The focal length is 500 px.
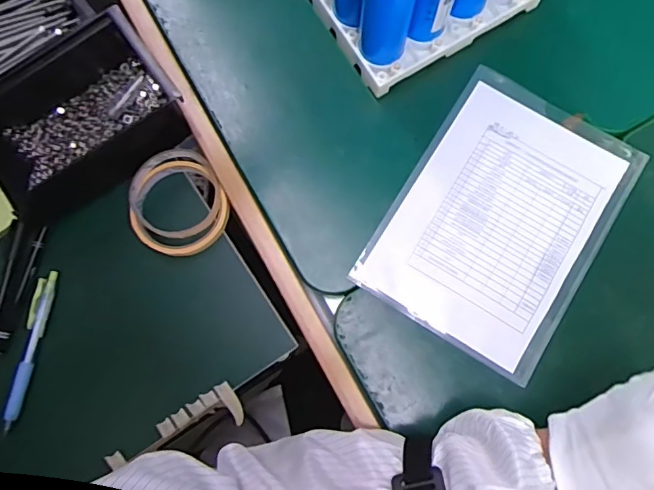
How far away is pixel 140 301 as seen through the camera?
497 millimetres

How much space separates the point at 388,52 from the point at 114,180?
27.6 cm

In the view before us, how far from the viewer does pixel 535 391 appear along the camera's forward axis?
1.314 feet

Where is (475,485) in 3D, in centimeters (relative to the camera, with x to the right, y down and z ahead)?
(9.0, 14.6, 30.4)

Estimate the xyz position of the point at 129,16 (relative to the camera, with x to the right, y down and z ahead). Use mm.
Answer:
(-179, -208, 457)

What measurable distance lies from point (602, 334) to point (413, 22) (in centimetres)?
29.8

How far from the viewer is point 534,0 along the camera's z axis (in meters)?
0.45

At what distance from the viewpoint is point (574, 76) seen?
1.541 ft

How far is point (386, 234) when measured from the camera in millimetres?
427

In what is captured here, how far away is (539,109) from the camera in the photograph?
44.6cm

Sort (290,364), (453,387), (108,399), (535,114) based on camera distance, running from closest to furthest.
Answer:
(453,387) → (535,114) → (108,399) → (290,364)

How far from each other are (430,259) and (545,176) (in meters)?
0.13

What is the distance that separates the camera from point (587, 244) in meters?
0.42

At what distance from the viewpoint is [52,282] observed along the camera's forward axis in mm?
464

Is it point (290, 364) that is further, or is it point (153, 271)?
point (290, 364)

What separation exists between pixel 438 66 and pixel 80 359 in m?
0.44

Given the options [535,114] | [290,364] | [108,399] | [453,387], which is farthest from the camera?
[290,364]

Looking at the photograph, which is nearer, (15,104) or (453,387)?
(453,387)

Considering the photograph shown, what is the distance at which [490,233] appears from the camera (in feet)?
1.40

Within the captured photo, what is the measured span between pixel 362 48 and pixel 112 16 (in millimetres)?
218

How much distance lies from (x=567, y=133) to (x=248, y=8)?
1.042ft

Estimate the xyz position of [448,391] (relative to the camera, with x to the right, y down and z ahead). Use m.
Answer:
(0.098, 0.118, 0.404)

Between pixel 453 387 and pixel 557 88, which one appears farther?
pixel 557 88
